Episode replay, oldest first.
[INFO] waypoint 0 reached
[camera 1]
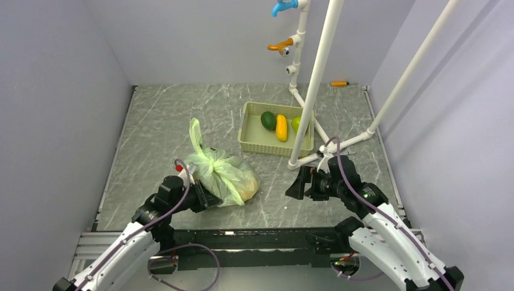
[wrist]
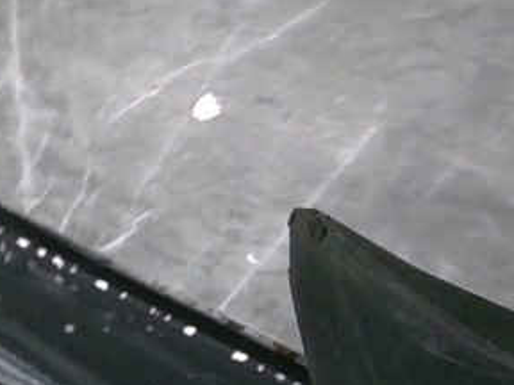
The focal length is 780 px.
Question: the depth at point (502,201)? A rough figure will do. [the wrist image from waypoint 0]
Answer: 24 cm

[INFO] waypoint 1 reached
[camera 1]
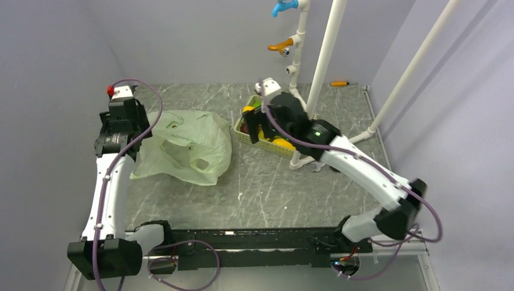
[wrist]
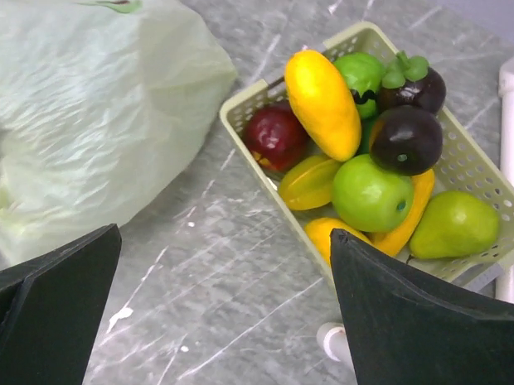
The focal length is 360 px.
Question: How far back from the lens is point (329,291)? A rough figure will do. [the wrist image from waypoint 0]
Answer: 13 cm

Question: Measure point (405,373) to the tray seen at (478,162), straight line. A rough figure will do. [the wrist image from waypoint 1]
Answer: 37 cm

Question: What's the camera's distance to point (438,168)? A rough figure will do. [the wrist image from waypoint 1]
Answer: 45 cm

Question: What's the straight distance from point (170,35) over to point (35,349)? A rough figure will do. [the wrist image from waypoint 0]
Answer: 16 cm

